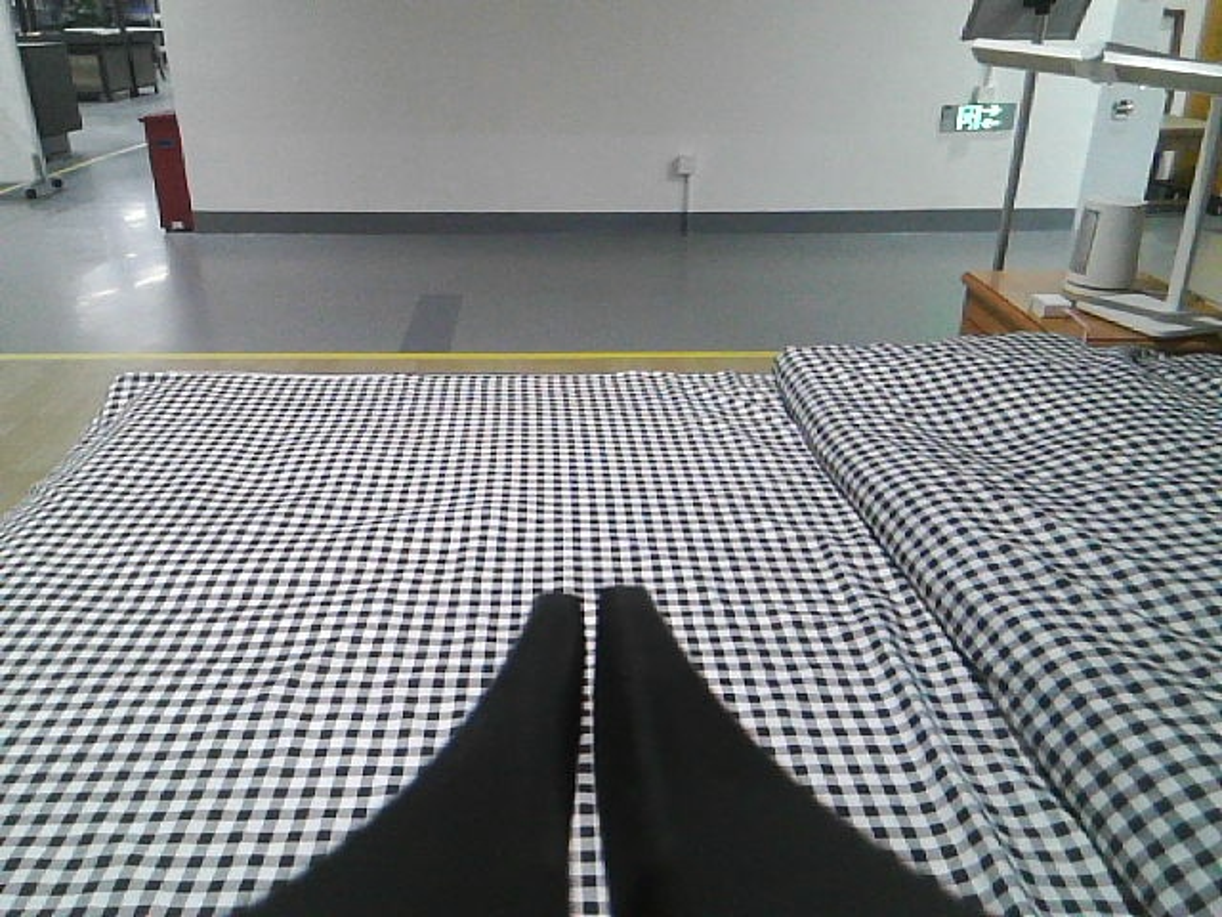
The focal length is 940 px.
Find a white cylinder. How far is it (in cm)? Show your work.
Pixel: (1110, 228)
Endpoints: (1100, 288), (1112, 201)
Size in pixels = √((1112 − 1100)² + (288 − 201)²) = 88 px
Real size ≈ 17.1 cm
Distance from the camera = focal length × real size / size in pixels = 940 × 17.1 / 88 = 182.7 cm
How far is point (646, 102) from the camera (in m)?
4.483
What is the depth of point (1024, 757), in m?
0.736
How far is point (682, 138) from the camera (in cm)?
455.3
